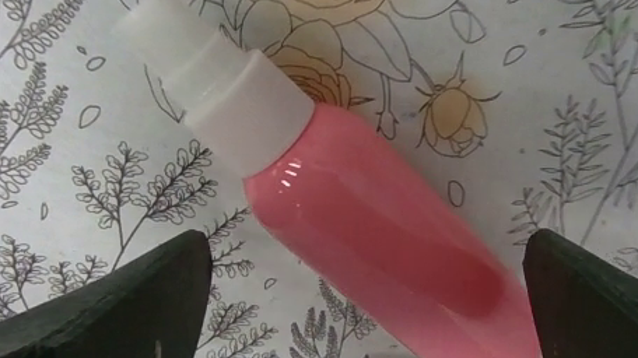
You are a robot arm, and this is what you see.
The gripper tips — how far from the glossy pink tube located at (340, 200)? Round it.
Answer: 3 centimeters.
